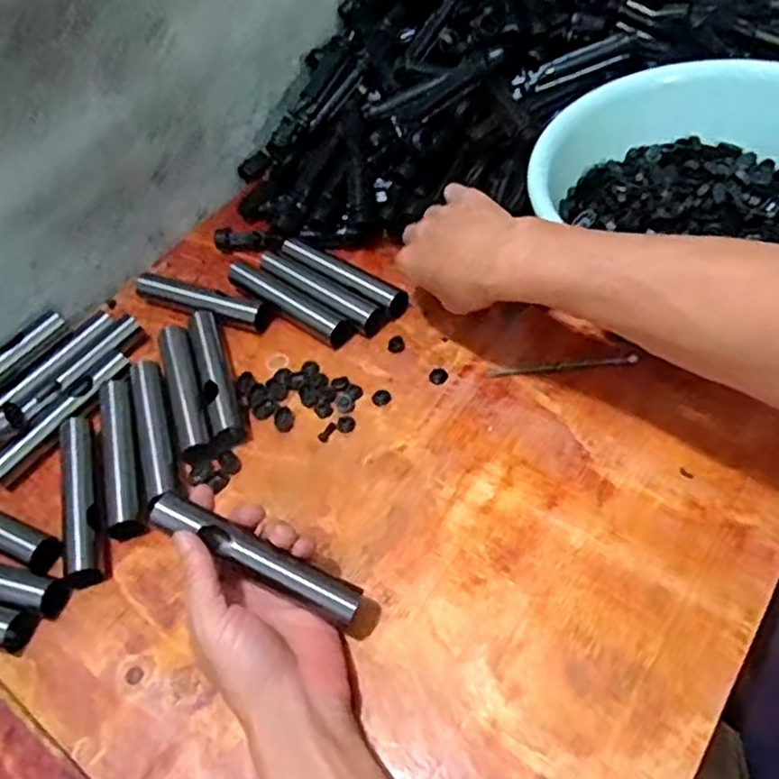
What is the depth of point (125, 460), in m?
0.527
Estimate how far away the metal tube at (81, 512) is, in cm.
52.0
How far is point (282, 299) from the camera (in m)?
0.607
